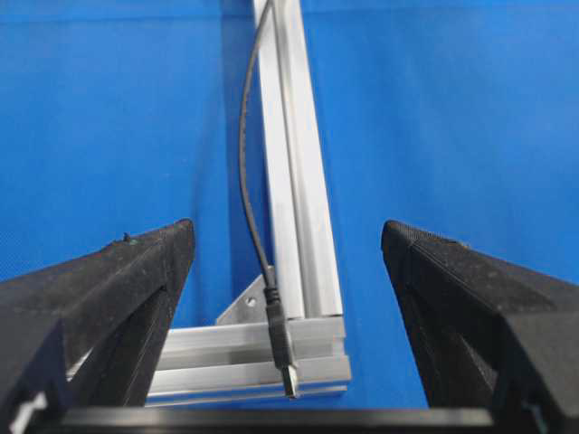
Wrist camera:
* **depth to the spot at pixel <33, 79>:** 0.375 m.
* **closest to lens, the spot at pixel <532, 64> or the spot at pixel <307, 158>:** The spot at pixel <307, 158>.
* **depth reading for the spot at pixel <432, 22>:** 0.421 m.
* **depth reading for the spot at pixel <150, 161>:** 0.346 m.
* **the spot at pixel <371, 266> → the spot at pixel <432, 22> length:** 0.208 m.
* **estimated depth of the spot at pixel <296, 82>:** 0.354 m.
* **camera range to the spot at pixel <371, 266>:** 0.317 m.
